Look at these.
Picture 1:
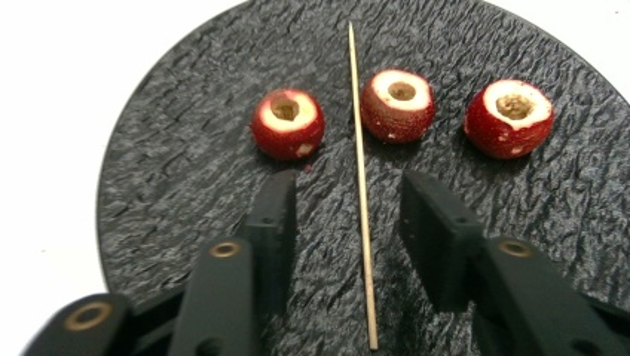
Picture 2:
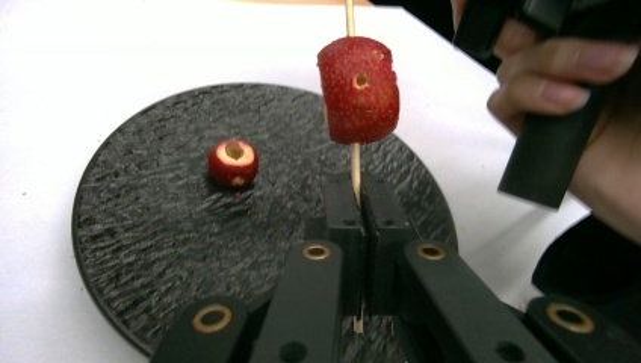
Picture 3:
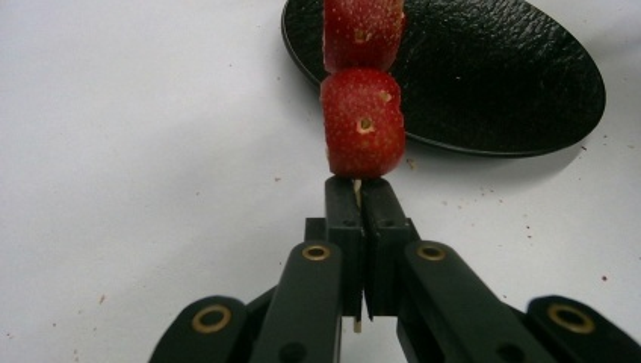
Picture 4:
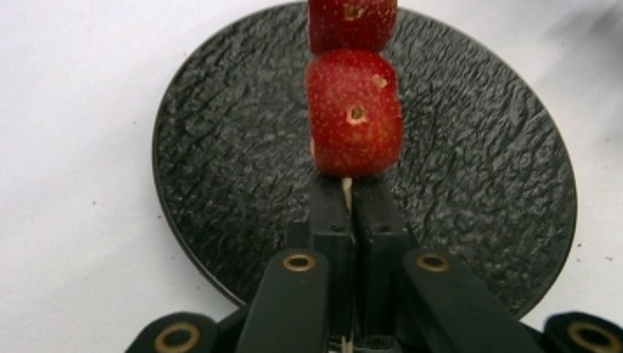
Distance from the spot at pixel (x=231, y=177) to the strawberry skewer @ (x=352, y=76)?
3.9 inches
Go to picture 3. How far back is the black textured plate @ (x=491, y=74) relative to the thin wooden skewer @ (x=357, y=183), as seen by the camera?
4.8 inches
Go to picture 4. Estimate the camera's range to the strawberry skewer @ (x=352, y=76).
3.7 inches
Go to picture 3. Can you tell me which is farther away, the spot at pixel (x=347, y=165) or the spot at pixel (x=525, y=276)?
the spot at pixel (x=525, y=276)
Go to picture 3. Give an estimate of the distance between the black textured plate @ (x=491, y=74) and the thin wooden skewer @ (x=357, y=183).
6.9 inches
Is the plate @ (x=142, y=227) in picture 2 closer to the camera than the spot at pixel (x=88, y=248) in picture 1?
no
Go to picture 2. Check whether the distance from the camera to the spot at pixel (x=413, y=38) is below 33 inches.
yes
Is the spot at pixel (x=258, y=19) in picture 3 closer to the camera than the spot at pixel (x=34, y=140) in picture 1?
no
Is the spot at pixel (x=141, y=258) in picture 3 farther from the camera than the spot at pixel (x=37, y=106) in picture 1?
no
